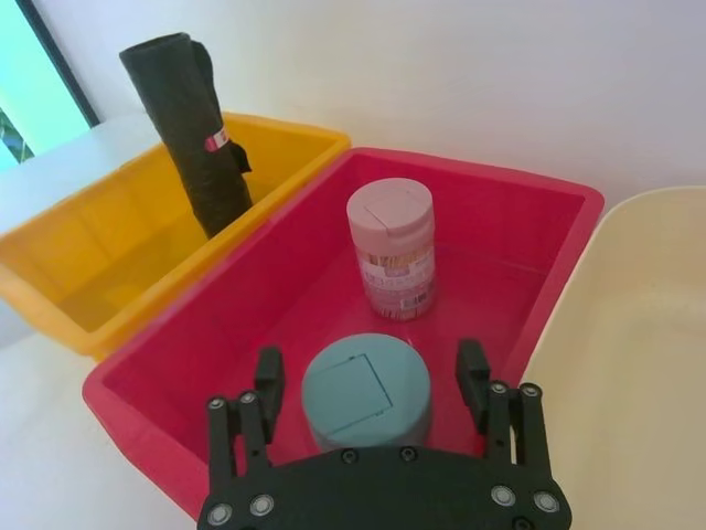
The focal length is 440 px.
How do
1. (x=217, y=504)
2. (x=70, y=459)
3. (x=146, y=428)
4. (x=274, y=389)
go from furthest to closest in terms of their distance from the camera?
(x=70, y=459)
(x=146, y=428)
(x=274, y=389)
(x=217, y=504)

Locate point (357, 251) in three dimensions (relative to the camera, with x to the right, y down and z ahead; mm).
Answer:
(2, -8, 256)

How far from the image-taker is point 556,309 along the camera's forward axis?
0.172 meters

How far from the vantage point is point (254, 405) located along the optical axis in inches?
5.78

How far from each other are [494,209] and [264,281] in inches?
6.15

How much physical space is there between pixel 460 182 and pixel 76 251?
313 mm

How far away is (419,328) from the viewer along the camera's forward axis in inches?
11.03

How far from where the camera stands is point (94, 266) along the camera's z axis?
0.372 meters

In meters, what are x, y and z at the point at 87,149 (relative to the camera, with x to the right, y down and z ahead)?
(-0.372, -0.162, 0.598)

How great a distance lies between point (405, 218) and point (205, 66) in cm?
18.8

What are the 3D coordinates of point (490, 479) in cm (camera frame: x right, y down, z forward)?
(3.2, 5.1, 10.3)

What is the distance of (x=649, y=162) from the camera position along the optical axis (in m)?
0.287

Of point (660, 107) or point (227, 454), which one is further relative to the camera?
point (660, 107)

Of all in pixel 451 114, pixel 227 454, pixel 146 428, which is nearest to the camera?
pixel 227 454

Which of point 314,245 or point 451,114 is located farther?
point 451,114

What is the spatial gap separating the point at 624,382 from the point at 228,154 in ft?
0.999

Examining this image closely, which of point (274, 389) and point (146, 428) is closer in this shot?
point (274, 389)

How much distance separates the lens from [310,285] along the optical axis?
31.8cm

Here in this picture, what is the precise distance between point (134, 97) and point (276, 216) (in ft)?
1.734

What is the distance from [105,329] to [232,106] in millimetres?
358

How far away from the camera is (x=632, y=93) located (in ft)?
0.880

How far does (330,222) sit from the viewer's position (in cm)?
31.8

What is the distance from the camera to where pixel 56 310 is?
0.246m
